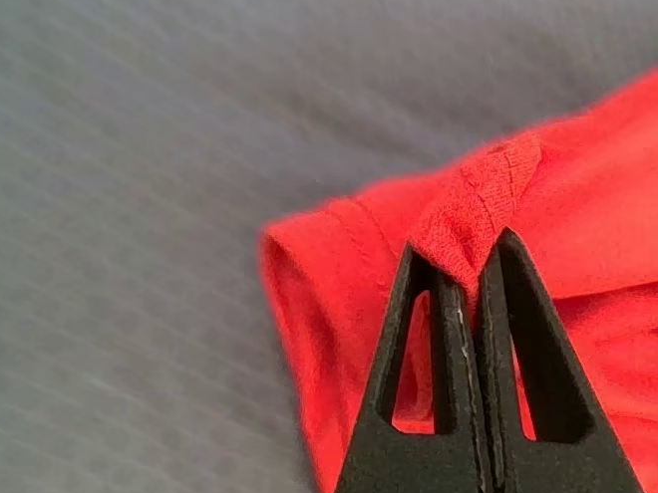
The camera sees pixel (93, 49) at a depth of 19.3 centimetres.
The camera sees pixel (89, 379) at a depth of 17.7 centimetres.
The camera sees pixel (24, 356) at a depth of 17.6 centimetres.
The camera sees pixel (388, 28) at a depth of 21.0 centimetres.
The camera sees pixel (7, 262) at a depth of 17.9 centimetres.
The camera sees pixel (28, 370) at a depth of 17.6 centimetres.
